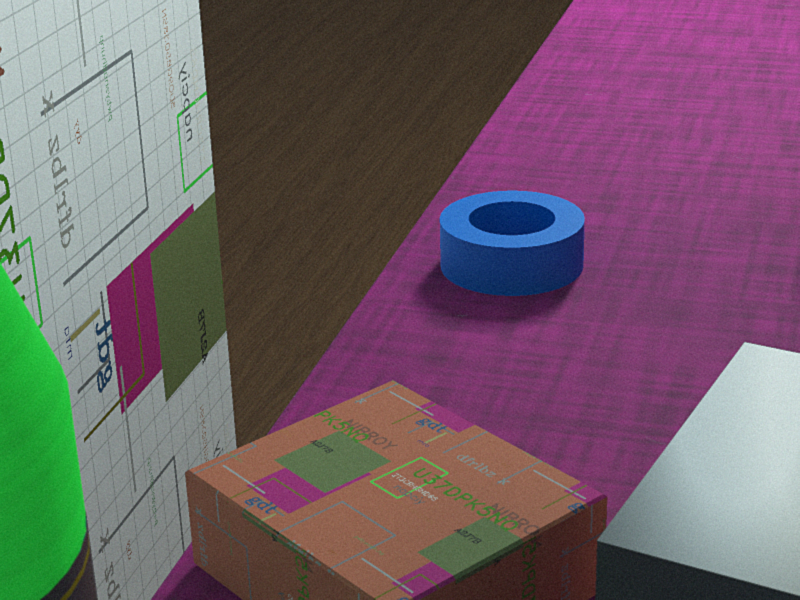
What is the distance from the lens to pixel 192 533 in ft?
1.41

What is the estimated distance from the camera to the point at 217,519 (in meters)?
0.42

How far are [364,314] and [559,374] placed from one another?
80 mm

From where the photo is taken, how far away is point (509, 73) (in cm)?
364.7

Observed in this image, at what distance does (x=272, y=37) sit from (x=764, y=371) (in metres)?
3.68

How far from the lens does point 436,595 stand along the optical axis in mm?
373

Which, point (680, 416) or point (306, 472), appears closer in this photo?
point (306, 472)

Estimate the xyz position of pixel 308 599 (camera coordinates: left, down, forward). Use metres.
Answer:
(0.022, 0.073, 0.391)

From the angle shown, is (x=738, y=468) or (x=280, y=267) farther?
(x=280, y=267)

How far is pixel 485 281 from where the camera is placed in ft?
1.90

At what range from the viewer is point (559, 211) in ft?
1.96

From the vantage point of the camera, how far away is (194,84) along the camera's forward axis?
1.25 metres

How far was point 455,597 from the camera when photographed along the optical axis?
0.38m

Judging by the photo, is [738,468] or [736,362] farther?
[736,362]

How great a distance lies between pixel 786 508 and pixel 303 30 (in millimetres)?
3775

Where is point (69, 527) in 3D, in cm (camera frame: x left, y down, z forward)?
(4.8, 3.3, 23.6)

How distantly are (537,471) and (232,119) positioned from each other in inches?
120.46
